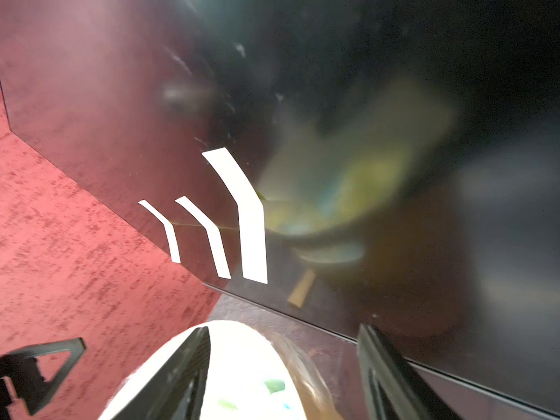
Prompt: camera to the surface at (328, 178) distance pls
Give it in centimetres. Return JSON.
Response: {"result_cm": 9.4}

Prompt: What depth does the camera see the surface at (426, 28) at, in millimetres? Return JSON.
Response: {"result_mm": 48}

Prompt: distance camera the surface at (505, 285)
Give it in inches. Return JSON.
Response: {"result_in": 3.6}

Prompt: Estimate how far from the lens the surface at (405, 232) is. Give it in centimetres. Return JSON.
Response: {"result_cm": 9.6}

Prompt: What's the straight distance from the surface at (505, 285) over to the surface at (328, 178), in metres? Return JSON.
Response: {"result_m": 0.079}

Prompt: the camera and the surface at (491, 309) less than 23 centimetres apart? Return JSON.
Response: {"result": true}

